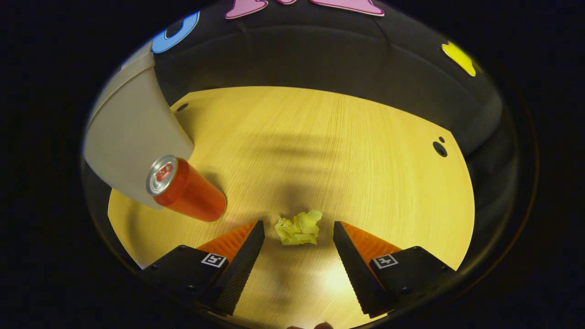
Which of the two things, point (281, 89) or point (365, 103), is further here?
point (281, 89)

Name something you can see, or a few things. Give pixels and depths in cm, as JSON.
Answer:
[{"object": "crumpled yellow paper", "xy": [299, 227], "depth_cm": 15.1}, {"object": "can", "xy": [185, 189], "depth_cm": 10.1}, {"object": "desktop", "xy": [320, 146], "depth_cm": 22.8}]

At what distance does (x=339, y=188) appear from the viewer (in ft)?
0.61

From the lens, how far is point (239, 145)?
23.3 centimetres

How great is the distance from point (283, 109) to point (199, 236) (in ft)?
0.99

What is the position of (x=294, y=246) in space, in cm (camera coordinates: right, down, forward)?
(0.0, 10.2, 14.9)

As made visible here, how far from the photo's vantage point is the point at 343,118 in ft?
0.88

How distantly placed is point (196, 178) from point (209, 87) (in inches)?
18.41

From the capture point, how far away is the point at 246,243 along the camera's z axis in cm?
10.1

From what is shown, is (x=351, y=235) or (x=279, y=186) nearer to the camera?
(x=351, y=235)

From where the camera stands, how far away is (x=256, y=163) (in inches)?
8.39

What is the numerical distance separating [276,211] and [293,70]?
0.35 m

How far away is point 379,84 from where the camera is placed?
0.26 m

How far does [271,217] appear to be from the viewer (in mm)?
169

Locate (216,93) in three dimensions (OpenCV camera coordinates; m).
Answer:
(-0.247, -0.270, 0.360)

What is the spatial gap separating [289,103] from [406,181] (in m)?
0.30

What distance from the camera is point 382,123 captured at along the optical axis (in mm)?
263

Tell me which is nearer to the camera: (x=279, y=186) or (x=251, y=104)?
(x=279, y=186)
